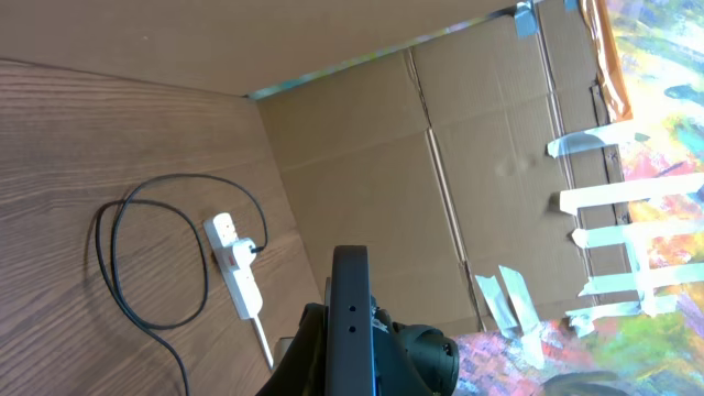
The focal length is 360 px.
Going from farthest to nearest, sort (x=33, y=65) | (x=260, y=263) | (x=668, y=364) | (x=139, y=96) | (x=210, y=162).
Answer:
(x=668, y=364) > (x=260, y=263) > (x=210, y=162) > (x=139, y=96) > (x=33, y=65)

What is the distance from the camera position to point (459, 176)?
37.00 inches

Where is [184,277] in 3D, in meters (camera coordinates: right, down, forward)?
(-0.272, 0.128, 0.574)

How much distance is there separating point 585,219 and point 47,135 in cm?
108.5

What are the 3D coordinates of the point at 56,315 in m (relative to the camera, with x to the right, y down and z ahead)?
(-0.319, 0.126, 0.381)

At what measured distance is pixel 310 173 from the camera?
1012 mm

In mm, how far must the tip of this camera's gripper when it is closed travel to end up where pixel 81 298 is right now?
453

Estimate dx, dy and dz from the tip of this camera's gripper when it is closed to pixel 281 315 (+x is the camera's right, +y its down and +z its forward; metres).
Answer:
(-0.167, 0.239, 0.738)

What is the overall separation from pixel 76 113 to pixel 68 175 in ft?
0.29

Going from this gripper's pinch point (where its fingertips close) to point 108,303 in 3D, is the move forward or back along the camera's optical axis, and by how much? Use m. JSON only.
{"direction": "forward", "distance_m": 0.345}

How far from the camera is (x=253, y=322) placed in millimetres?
720

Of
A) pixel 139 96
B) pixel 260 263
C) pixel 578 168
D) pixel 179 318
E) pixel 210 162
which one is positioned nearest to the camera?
pixel 179 318

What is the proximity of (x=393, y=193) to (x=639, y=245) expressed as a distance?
2.099ft

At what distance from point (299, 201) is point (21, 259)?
698 millimetres

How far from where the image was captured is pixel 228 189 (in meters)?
0.76

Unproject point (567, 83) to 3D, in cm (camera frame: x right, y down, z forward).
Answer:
(52.1, -28.1, 86.3)

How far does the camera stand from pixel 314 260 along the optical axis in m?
1.06

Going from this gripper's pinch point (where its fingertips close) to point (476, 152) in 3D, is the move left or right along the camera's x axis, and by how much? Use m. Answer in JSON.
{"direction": "right", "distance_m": 0.321}

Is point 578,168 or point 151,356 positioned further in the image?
point 578,168

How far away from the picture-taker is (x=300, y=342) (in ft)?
0.23

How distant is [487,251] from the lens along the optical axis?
963mm

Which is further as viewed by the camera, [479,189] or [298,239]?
[298,239]

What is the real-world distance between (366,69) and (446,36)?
0.21m

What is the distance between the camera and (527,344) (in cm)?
99.6

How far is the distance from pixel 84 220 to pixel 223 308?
0.29 metres

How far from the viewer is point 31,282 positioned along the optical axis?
36.7cm
